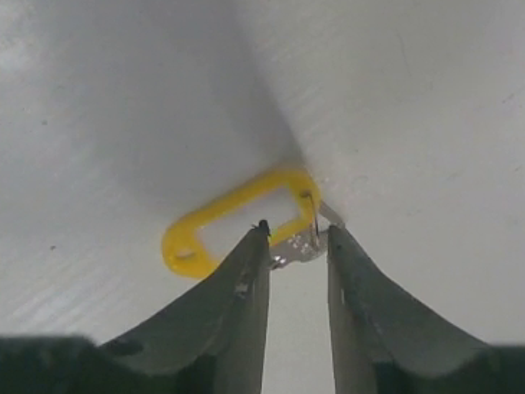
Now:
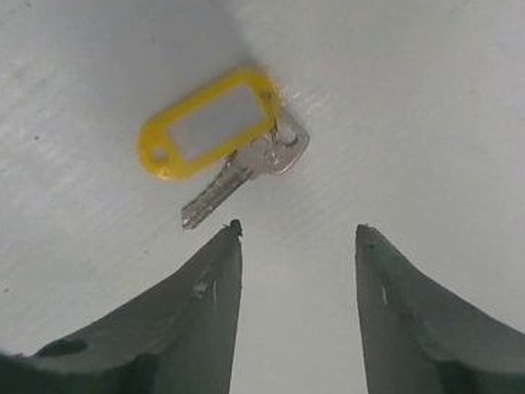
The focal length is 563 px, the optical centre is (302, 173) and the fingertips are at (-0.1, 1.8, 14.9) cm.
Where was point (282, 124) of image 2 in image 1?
[318, 216]
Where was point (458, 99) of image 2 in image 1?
[503, 177]
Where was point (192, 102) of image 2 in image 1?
[224, 205]
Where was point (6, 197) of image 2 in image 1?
[16, 305]
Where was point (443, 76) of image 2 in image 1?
[491, 157]
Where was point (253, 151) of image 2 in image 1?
[286, 243]
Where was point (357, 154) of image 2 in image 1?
[393, 234]
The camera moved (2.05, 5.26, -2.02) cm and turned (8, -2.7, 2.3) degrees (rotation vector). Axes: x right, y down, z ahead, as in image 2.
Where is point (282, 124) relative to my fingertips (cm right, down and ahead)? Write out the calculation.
Match in image 1: (318, 216)
Lens distortion: small
Without the rotation = (318, 216) rotated by (-8, 2.7, -2.3) degrees = (349, 295)
Disparity in y = 295 - 124 = 171 px
Pixels from centre = 295 - 173 = 122 px
Depth = (focal length · move down - pixels from centre · move ahead) / disparity = (563 · 5.26 - 122 · (-2.02)) / 171 = (2961.38 - (-246.44)) / 171 = 3207.82 / 171 = 18.8 cm
Right of the camera = (x - centre x) · depth / focal length = (282 - 302) · 18.8 / 563 = -0.7 cm
Down from the camera = (y - centre y) · depth / focal length = (124 - 173) · 18.8 / 563 = -1.6 cm
From the fingertips = (right, down, depth) - fingertips = (-0.7, -1.6, 18.8) - (-0.1, 1.8, 14.9) = (-0.6, -3.4, 3.9) cm
Is that point where the fingertips would close? no
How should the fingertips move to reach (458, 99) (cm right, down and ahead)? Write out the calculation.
Match in image 1: (503, 177)
Lens distortion: small
Without the rotation = (503, 177) rotated by (-8, 2.7, -2.3) degrees = (537, 248)
Disparity in y = 248 - 99 = 149 px
Pixels from centre = 248 - 173 = 75 px
Depth = (focal length · move down - pixels from centre · move ahead) / disparity = (563 · 5.26 - 75 · (-2.02)) / 149 = (2961.38 - (-151.5)) / 149 = 3112.88 / 149 = 20.9 cm
Right of the camera = (x - centre x) · depth / focal length = (458 - 302) · 20.9 / 563 = 5.8 cm
Down from the camera = (y - centre y) · depth / focal length = (99 - 173) · 20.9 / 563 = -2.7 cm
From the fingertips = (right, down, depth) - fingertips = (5.8, -2.7, 20.9) - (-0.1, 1.8, 14.9) = (5.9, -4.5, 6.0) cm
Is that point where the fingertips would close? no
